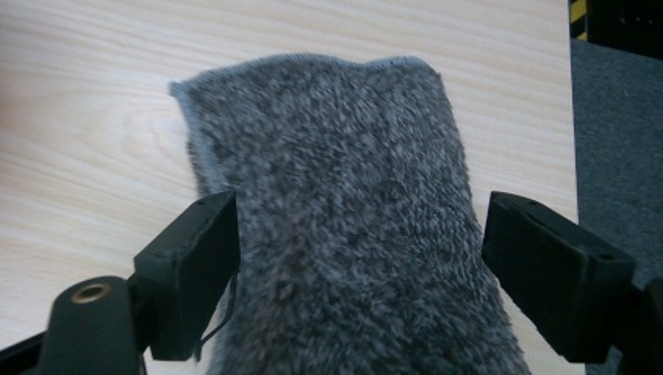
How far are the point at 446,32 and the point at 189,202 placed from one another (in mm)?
176

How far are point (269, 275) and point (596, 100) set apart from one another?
4.052 feet

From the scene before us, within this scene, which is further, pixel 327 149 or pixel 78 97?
pixel 78 97

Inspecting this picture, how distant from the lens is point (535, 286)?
0.254 ft

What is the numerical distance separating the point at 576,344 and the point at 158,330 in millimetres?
83

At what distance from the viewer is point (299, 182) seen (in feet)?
0.461

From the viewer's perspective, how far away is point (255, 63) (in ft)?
0.512

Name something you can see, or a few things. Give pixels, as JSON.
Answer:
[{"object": "grey cloth", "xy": [344, 211]}]

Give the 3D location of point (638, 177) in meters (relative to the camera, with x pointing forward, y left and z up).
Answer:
(0.903, -0.828, 0.030)

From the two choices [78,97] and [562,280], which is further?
[78,97]

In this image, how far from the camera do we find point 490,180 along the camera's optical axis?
0.167 metres

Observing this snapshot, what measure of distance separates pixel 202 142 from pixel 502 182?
0.144m

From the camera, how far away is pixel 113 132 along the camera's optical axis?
163 millimetres

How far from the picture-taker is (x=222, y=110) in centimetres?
15.3

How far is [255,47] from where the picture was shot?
19.1cm

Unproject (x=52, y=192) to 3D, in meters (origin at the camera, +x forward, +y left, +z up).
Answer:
(0.150, 0.124, -0.002)

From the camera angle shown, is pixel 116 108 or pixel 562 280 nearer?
pixel 562 280

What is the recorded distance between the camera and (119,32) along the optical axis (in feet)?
0.620
